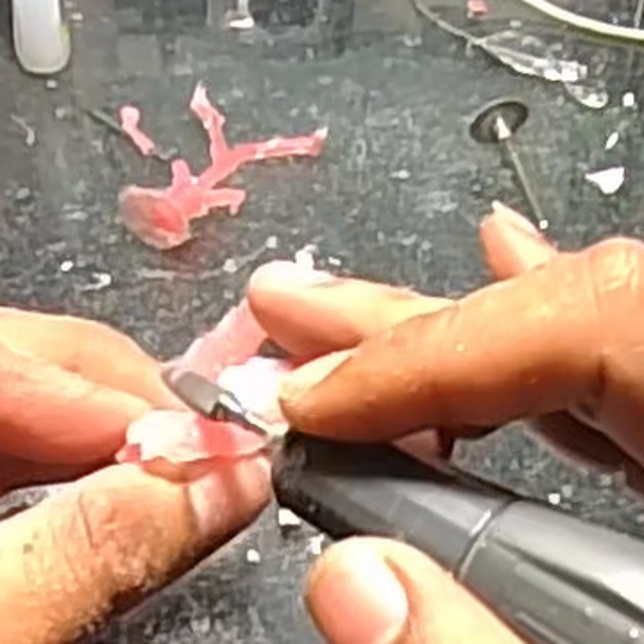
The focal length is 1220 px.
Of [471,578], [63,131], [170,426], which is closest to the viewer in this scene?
[471,578]

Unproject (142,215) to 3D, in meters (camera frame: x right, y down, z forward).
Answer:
(-0.051, -0.031, 0.355)

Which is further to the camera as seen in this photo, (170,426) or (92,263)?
(92,263)

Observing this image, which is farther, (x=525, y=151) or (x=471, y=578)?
(x=525, y=151)

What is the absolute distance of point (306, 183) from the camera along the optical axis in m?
0.390

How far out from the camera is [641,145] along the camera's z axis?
0.413 m

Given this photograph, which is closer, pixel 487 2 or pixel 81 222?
pixel 81 222

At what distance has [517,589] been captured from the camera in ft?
0.484

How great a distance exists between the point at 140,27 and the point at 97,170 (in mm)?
88

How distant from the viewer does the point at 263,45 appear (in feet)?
1.467

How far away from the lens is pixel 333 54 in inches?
17.56

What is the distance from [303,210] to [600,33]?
16.3 cm

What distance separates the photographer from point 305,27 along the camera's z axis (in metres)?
0.457

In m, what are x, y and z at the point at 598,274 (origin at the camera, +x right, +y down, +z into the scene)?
(0.034, -0.006, 0.146)

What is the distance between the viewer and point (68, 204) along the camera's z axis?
14.76 inches

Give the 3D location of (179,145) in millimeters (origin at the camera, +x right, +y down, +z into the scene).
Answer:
(-46, -57, 398)

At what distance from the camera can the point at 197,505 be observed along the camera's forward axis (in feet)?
0.627

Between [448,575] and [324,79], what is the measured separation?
30.6cm

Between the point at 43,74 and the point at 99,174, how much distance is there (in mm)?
60

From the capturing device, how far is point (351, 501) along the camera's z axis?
0.164 meters

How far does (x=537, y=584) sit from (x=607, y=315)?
3.3 centimetres

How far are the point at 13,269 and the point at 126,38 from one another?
0.413 feet

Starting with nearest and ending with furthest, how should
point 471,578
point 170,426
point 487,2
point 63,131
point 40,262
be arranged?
1. point 471,578
2. point 170,426
3. point 40,262
4. point 63,131
5. point 487,2
